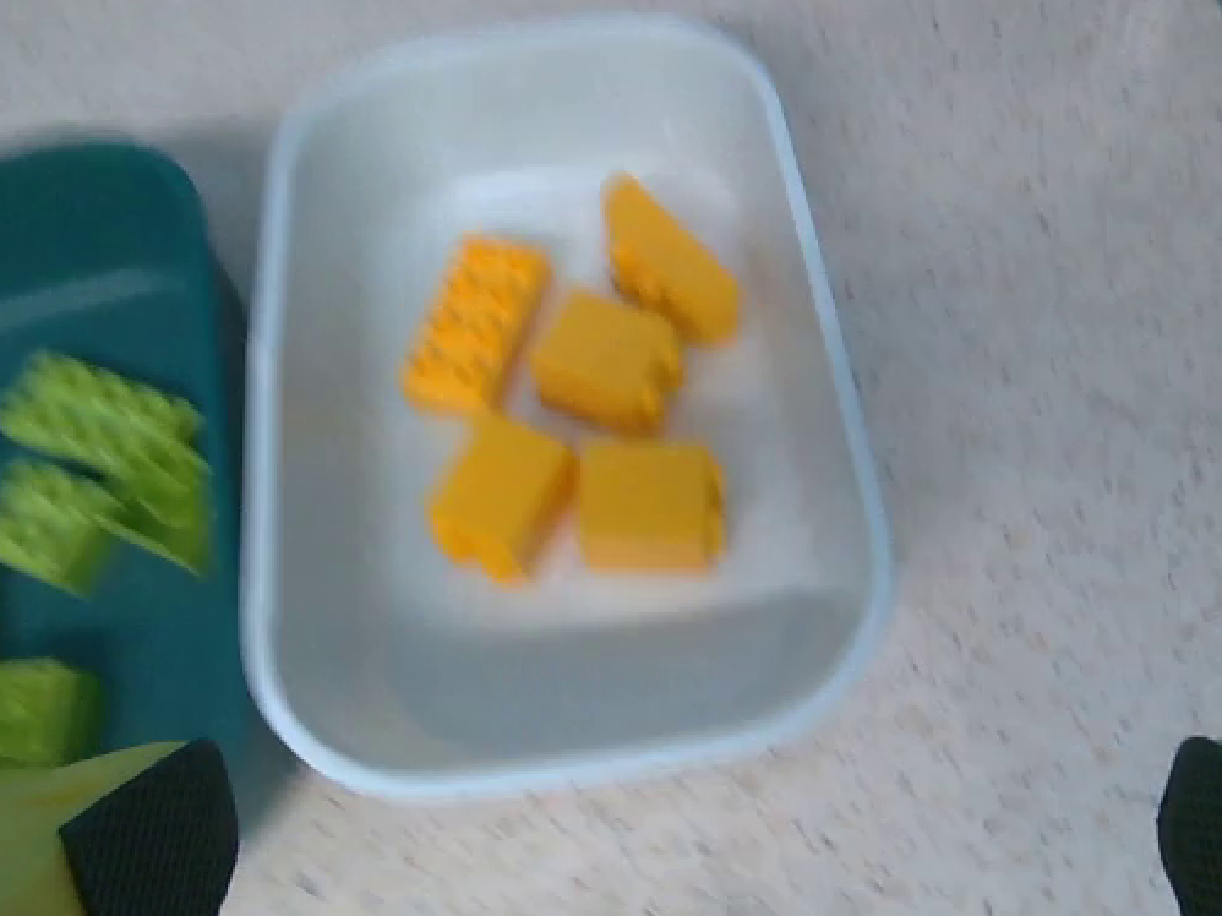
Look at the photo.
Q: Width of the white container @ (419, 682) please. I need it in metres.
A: 0.164 metres.
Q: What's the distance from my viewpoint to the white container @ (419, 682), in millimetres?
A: 292 millimetres.
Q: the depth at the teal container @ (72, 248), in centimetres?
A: 33.6 centimetres.
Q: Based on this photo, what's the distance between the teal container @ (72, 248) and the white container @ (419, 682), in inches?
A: 7.9 inches.
